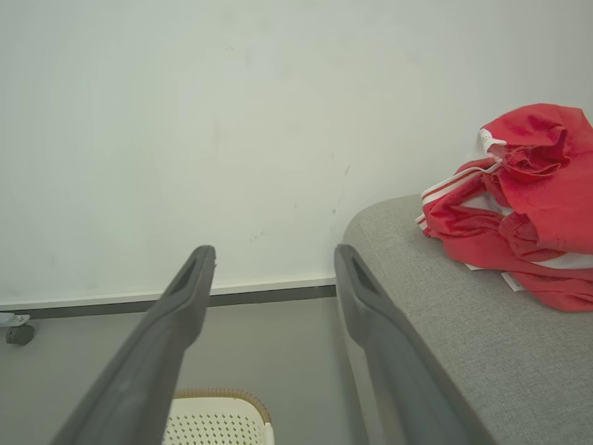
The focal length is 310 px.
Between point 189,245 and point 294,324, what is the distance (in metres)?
0.335

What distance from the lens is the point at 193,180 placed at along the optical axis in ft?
2.209

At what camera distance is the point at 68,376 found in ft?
2.124

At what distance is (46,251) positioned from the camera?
743mm

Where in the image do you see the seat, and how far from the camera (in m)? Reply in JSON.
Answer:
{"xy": [476, 345], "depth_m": 0.254}

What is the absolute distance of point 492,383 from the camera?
0.224m

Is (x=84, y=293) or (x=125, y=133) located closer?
(x=125, y=133)

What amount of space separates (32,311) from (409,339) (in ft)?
3.665

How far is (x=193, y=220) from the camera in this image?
71.2 centimetres

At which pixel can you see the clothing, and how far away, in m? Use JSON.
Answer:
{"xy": [545, 211], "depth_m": 0.239}

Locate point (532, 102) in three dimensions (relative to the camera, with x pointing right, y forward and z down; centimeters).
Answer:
(47.4, 60.9, -24.2)

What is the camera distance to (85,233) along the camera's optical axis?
725 millimetres

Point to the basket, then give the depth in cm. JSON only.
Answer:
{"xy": [217, 421], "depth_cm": 46.0}

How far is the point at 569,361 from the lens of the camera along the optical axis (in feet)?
0.711

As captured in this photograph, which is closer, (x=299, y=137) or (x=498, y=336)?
(x=498, y=336)

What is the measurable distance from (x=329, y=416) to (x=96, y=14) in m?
0.863

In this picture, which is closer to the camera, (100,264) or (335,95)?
(335,95)

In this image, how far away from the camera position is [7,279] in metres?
0.779

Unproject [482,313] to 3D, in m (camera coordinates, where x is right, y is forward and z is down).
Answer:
(0.177, 0.276, 0.086)

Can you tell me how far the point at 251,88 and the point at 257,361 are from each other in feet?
1.908
